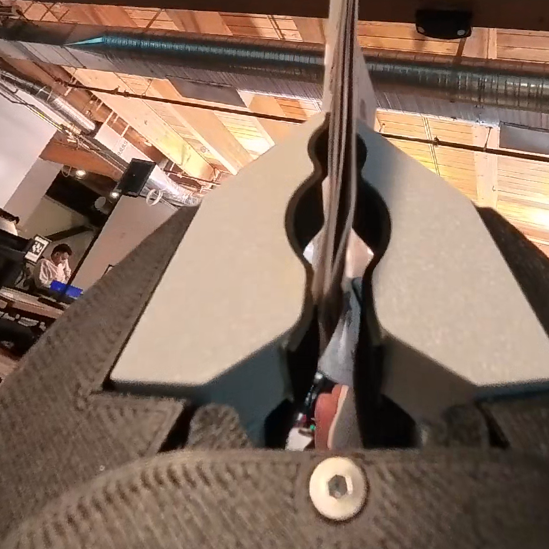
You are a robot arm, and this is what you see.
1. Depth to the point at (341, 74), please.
~9.7cm
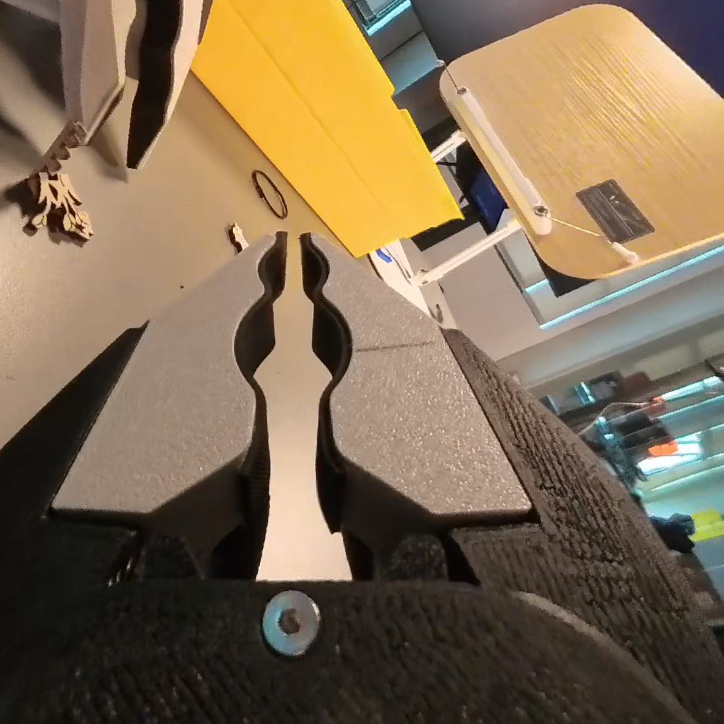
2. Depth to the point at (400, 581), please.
~6.1cm
